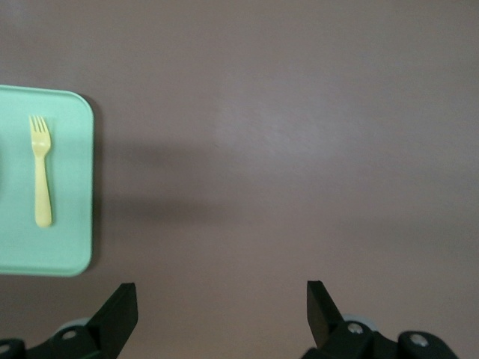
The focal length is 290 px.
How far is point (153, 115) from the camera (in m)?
0.411
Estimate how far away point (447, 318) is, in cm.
48.4
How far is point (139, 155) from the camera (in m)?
0.417
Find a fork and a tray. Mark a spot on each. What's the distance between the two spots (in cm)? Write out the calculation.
Fork: pixel (41, 168), depth ~ 40.6 cm
Tray: pixel (71, 232), depth ~ 42.3 cm
Gap across the image ~ 10.0 cm
Depth gap = 42.3 - 40.6 = 1.7 cm
Total distance = sqrt(gap across the image**2 + depth gap**2) = sqrt(10.0**2 + 1.7**2) = 10.1 cm
